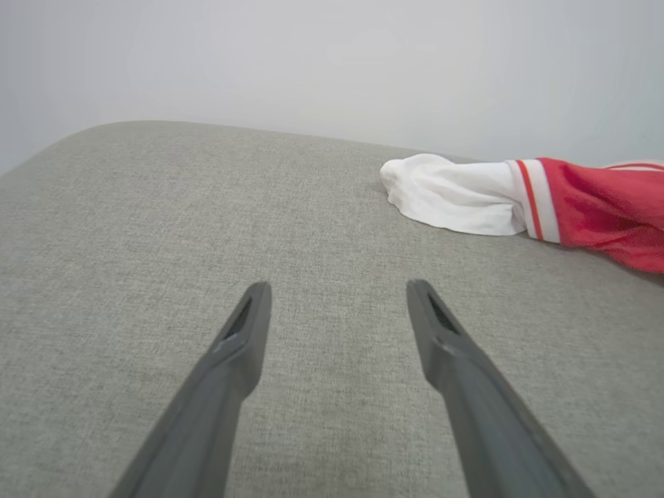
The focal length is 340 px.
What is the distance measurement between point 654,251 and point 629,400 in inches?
4.42

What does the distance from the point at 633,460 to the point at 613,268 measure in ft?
0.439

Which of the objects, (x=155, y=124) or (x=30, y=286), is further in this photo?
(x=155, y=124)

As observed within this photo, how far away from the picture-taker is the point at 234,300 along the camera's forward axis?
0.188 m

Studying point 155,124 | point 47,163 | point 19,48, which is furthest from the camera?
point 19,48

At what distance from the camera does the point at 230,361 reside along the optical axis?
7.8 cm

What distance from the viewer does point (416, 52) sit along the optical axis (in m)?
0.432

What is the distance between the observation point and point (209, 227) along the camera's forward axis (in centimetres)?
23.2

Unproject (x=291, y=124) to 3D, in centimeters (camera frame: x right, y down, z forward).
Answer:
(-6.1, -18.6, 50.4)

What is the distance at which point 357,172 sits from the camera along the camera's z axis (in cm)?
30.4

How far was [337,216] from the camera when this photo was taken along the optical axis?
0.815 feet

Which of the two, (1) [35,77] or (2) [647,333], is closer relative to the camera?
(2) [647,333]

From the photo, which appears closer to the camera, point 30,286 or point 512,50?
point 30,286

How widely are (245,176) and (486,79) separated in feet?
1.197

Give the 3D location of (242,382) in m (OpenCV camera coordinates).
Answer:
(-0.021, 0.031, 0.081)

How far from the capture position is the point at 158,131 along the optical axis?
1.166 ft

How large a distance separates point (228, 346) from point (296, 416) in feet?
0.269

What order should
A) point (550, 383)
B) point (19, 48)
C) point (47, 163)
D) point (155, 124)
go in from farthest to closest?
point (19, 48) → point (155, 124) → point (47, 163) → point (550, 383)

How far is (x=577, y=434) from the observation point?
147 millimetres

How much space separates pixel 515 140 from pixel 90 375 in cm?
56.1

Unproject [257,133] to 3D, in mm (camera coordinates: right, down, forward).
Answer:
(-80, -124, 365)

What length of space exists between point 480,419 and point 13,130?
74.8 centimetres

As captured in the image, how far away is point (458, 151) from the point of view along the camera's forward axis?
51.6 centimetres
